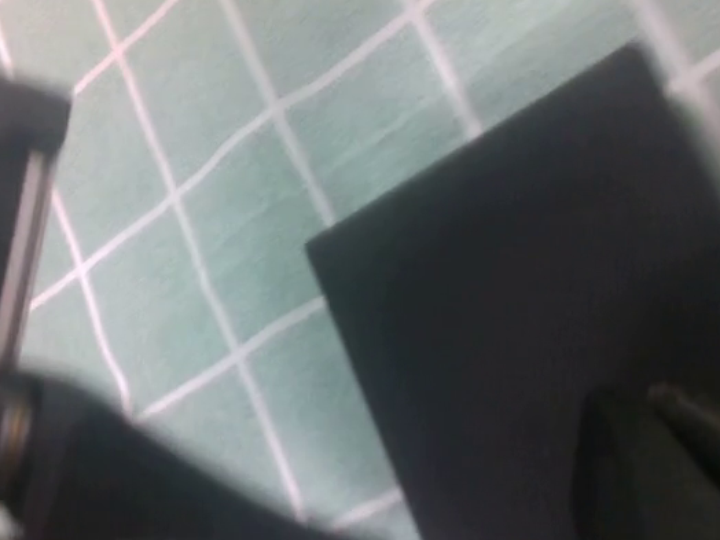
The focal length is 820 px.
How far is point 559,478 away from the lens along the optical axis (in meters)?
0.161

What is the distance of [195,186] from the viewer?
0.712ft

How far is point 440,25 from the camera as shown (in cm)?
18.7

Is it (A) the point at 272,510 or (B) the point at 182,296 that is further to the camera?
(B) the point at 182,296

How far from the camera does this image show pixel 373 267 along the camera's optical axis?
7.31 inches

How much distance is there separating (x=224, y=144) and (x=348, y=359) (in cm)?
6.6

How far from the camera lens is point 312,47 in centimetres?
20.3

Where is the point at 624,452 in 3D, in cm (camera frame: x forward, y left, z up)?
(8.6, -2.7, -1.9)

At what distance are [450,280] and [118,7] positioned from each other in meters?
0.130

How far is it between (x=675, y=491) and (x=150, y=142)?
184mm

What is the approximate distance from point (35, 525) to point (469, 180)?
0.352 feet

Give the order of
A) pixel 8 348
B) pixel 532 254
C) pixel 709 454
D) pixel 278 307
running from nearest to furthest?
pixel 709 454
pixel 8 348
pixel 532 254
pixel 278 307

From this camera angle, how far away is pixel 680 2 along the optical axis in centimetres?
16.3

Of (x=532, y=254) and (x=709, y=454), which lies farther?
(x=532, y=254)

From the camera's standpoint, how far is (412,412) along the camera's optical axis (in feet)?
0.583

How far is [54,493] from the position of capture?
11.7cm

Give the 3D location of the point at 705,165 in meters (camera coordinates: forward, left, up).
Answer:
(0.158, -0.063, 0.019)

